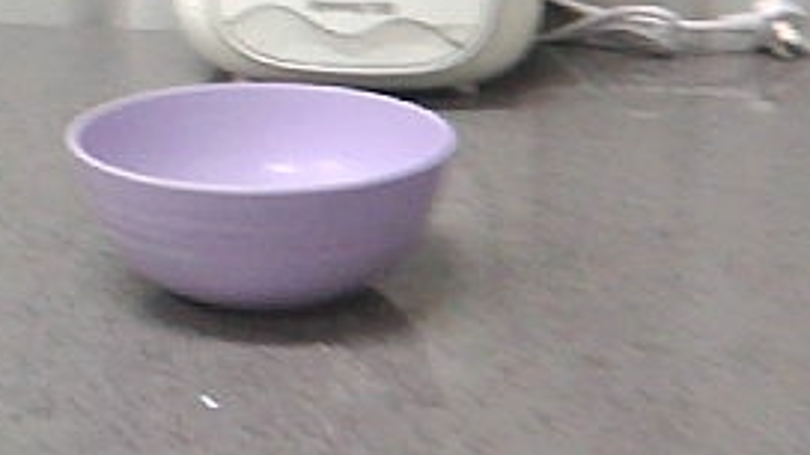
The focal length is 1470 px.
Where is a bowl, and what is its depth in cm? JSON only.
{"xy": [275, 156], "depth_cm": 57.7}
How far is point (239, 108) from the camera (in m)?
0.58
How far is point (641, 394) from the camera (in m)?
0.47
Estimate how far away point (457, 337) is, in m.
0.50
